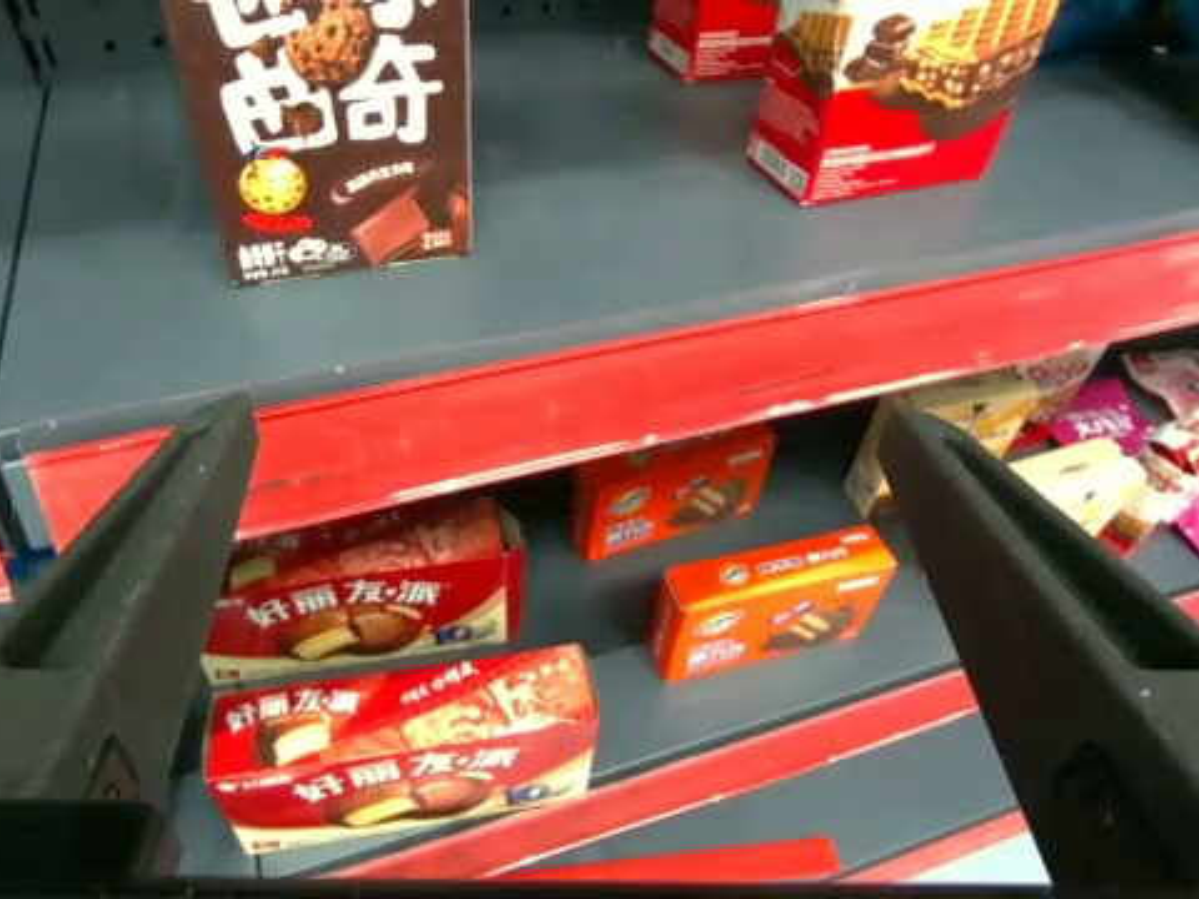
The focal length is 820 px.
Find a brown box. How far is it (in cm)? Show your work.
Location: (323, 78)
Edge pixels: (198, 142), (467, 138)
Size in the image = √((467 - 198)² + (142 - 138)²) = 269 px
True size ≈ 8.9 cm
Distance = focal length · true size / size in the image = 820 · 8.9 / 269 = 27.1 cm
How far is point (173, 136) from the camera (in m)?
0.391
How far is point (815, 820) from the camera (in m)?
0.658
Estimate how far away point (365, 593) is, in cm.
60.0
